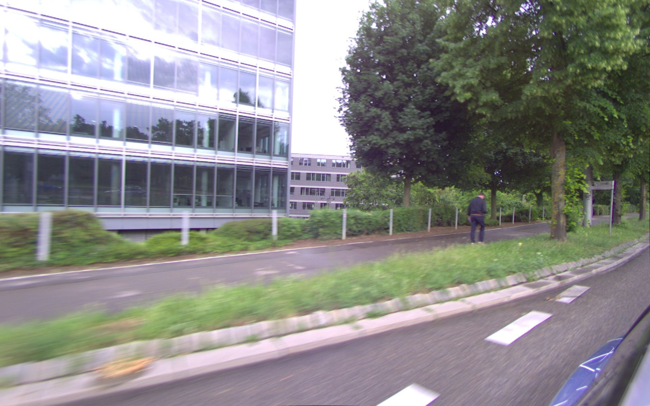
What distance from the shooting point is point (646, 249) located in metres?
11.6

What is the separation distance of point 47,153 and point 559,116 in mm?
24868

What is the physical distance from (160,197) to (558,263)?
2191 cm

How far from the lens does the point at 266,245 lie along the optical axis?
911 cm

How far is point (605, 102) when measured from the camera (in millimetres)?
9477

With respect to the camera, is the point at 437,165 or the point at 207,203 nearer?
the point at 437,165

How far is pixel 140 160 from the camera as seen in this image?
71.4ft

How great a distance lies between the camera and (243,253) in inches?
328

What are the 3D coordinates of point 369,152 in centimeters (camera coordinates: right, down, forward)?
(246, -227, 1708)

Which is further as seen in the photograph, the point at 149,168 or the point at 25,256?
the point at 149,168

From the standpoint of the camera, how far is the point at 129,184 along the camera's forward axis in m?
21.4

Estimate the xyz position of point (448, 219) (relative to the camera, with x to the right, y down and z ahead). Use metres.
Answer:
(6.20, 0.93, 16.35)

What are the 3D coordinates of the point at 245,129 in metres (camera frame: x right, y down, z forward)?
(-6.48, -5.83, 29.04)

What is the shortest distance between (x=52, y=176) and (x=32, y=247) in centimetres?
2259

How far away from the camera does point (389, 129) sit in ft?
45.1

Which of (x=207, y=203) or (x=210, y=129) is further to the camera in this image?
(x=210, y=129)

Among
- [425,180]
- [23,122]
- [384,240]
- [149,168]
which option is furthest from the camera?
[149,168]

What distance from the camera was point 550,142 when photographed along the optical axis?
1381 centimetres

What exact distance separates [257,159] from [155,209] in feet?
26.0

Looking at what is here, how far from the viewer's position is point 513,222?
20.9m

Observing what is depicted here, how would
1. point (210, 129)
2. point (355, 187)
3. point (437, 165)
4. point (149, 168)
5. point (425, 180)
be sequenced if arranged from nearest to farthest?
point (437, 165)
point (425, 180)
point (149, 168)
point (210, 129)
point (355, 187)

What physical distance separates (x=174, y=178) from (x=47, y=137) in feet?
31.2

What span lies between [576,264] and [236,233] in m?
8.11
